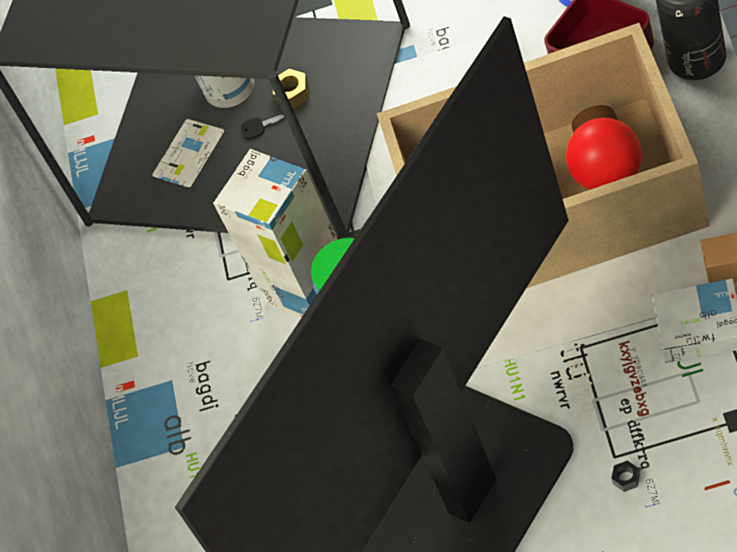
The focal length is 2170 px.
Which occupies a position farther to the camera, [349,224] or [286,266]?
[349,224]

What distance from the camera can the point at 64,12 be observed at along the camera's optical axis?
2290mm

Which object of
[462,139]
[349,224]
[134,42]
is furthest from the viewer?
[349,224]

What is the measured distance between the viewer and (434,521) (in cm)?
221.2

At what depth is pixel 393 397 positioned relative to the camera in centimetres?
201.0

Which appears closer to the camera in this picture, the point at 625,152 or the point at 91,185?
the point at 625,152

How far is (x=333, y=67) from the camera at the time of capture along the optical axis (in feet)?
8.405

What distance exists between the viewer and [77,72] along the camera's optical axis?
2.664 meters

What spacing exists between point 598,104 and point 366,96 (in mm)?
280

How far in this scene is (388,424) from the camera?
202.0cm

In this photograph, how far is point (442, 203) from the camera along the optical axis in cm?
195.5

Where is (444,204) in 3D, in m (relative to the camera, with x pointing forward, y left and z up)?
(1.959, -0.069, 0.064)

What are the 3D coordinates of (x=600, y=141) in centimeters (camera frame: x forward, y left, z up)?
(227.6, -24.3, 14.1)

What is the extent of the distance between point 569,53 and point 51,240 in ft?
1.966

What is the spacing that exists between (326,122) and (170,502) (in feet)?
1.632

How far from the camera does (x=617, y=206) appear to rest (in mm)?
2261

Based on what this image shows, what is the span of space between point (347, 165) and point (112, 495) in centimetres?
47.4
